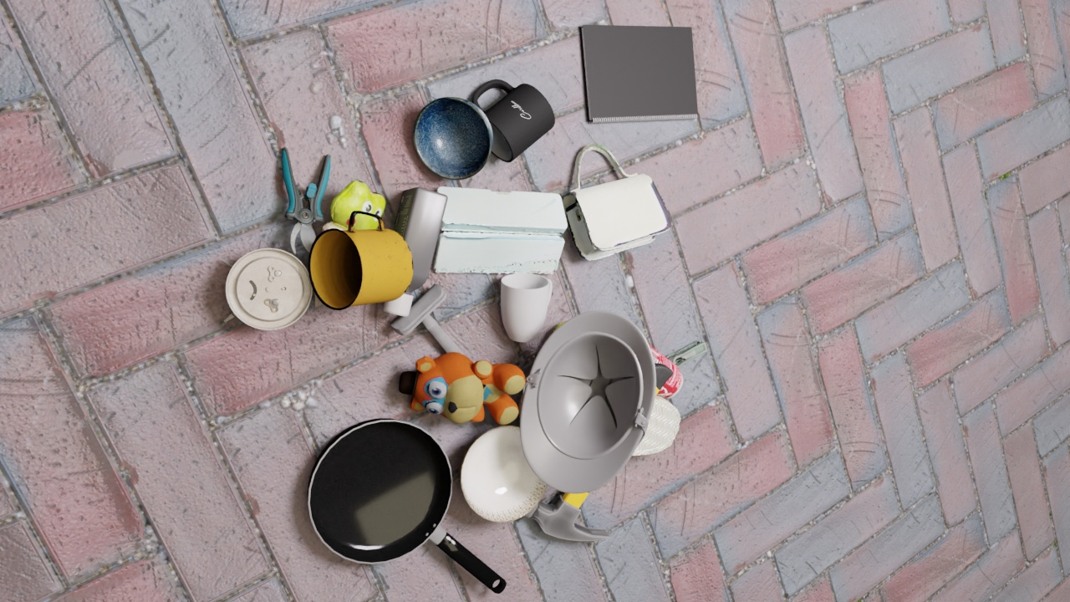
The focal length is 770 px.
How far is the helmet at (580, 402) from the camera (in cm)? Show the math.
Edge pixels: (590, 311), (590, 491)
Physical size ~ 26.7 cm
Size in the image = 491 - 311 = 180 px
Distance = focal length * physical size / size in the image = 770 * 26.7 / 180 = 114.2 cm
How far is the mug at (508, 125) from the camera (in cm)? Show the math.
Edge pixels: (490, 80), (521, 154)
Physical size ~ 11.6 cm
Size in the image = sqrt((521 - 490)**2 + (154 - 80)**2) = 80 px
Distance = focal length * physical size / size in the image = 770 * 11.6 / 80 = 111.7 cm
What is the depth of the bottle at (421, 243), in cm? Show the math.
Edge pixels: (426, 189), (397, 315)
Physical size ~ 17.9 cm
Size in the image = sqrt((426 - 397)**2 + (315 - 189)**2) = 129 px
Distance = focal length * physical size / size in the image = 770 * 17.9 / 129 = 106.8 cm
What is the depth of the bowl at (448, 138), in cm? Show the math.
Edge pixels: (453, 97), (453, 180)
Physical size ~ 11.7 cm
Size in the image = 180 - 97 = 83 px
Distance = focal length * physical size / size in the image = 770 * 11.7 / 83 = 108.5 cm
